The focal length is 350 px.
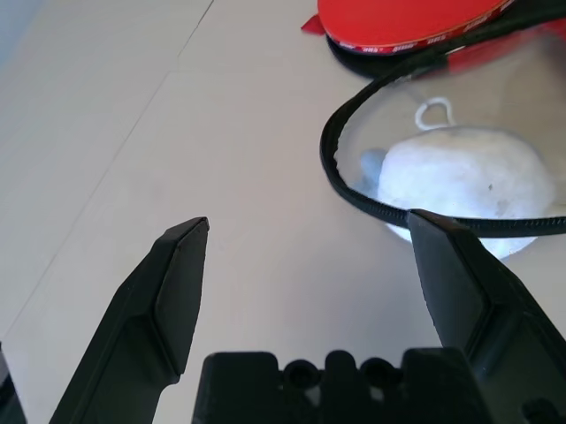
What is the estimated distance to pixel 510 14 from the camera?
247mm

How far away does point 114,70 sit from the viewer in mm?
528

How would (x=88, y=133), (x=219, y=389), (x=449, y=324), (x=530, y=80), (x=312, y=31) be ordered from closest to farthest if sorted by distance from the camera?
1. (x=219, y=389)
2. (x=449, y=324)
3. (x=530, y=80)
4. (x=312, y=31)
5. (x=88, y=133)

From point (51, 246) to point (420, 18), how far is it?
493mm

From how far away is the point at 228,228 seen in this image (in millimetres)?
322

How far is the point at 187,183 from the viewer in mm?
368

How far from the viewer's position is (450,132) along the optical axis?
19.5 centimetres

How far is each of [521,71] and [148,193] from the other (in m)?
0.36

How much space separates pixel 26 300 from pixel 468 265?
1.735 ft

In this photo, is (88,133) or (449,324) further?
(88,133)

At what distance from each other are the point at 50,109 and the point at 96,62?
11.9 cm

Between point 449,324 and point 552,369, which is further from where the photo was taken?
point 449,324

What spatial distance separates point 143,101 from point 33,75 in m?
0.40

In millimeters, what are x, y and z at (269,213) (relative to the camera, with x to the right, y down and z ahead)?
(-12, 0, 305)

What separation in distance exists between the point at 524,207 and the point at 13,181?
27.44 inches

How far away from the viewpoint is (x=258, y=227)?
30.5cm

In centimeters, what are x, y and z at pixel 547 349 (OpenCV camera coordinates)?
(4.9, 2.5, 6.4)

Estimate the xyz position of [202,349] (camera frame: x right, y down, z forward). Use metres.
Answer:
(-0.067, 0.114, 0.292)

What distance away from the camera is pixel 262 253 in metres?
0.29

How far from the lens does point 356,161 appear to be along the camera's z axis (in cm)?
28.1

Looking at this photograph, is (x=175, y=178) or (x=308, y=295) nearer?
(x=308, y=295)

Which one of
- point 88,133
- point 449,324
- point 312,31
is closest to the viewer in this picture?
point 449,324

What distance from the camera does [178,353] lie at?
0.09m
